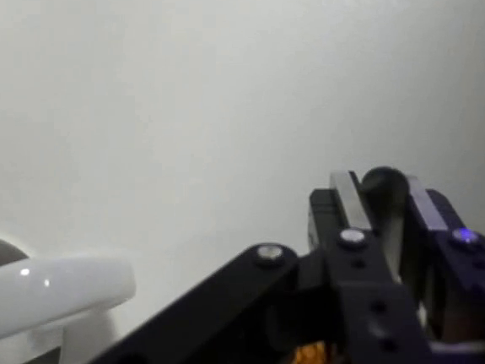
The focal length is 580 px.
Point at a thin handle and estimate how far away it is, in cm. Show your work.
Location: (35, 291)
Opposite edges: (26, 259), (46, 324)
Apparent span = √((46 − 26)² + (324 − 259)²) = 68 px
Physical span ≈ 1.8 cm
Depth = focal length × physical span ÷ apparent span = 580 × 1.8 ÷ 68 = 15.4 cm
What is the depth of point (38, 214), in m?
0.231
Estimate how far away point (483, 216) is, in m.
0.225
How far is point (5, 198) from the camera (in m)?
0.233
